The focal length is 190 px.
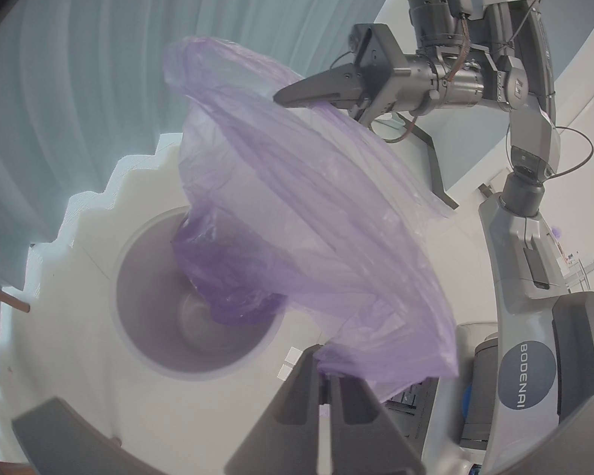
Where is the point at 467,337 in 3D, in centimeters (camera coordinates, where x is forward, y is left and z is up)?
(29.5, -36.6, -21.8)

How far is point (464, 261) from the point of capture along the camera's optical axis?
2.607 feet

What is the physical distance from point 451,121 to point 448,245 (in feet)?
4.356

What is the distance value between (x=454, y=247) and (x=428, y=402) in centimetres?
86.8

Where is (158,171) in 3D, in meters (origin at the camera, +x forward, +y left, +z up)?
(0.599, 0.490, 0.236)

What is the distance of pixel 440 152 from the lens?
1205mm

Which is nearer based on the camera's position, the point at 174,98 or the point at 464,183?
the point at 174,98

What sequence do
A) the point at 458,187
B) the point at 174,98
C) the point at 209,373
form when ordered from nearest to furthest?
the point at 209,373, the point at 174,98, the point at 458,187

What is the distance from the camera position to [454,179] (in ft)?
2.887

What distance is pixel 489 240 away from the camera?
25.6cm

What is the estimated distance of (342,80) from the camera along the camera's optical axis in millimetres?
129

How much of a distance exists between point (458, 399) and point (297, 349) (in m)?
0.361

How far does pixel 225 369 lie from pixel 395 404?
1.286 ft

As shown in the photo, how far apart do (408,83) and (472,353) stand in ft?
1.568

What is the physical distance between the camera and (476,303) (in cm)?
67.0

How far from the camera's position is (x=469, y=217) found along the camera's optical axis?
1079mm

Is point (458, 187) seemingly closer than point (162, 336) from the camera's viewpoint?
No

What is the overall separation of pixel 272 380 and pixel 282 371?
3.0cm

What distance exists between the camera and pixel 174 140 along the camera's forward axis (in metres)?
0.689

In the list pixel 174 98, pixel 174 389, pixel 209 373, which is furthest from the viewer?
pixel 174 98

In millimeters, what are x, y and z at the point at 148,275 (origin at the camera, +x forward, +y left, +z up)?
(272, 240, -58)

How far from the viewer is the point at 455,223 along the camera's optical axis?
0.960m

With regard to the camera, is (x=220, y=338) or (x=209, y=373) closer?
(x=209, y=373)
